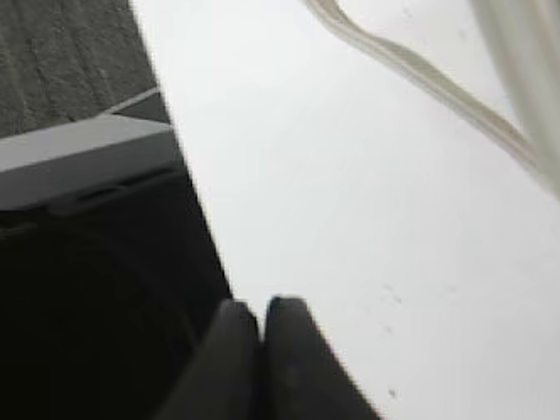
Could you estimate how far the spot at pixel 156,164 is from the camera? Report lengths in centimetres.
roughly 80.4cm
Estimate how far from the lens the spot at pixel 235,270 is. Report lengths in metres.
roughly 0.254m
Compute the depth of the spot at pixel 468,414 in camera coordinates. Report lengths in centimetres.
roughly 23.3cm
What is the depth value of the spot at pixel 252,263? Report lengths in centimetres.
roughly 25.3cm
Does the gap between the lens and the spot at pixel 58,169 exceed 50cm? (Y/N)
Y
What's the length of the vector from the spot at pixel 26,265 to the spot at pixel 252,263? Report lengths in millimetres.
roughly 260mm
